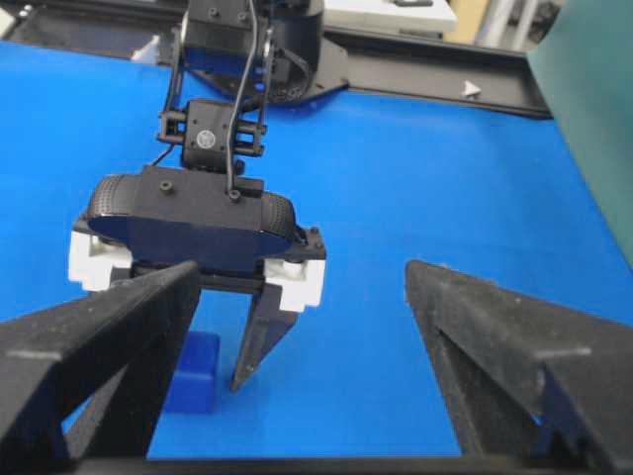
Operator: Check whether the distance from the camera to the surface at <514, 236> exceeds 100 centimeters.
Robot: nope
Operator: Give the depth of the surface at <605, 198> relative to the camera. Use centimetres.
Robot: It's 65.2 centimeters away.
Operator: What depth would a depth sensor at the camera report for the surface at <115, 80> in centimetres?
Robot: 68.5 centimeters from the camera.
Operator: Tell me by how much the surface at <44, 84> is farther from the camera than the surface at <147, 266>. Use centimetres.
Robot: by 32.8 centimeters
